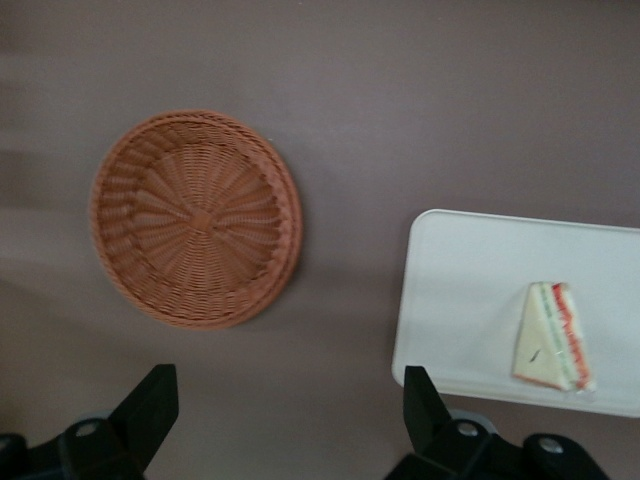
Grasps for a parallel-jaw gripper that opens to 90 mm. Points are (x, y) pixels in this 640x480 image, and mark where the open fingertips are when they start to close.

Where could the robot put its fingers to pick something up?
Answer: [[535, 359], [592, 344]]

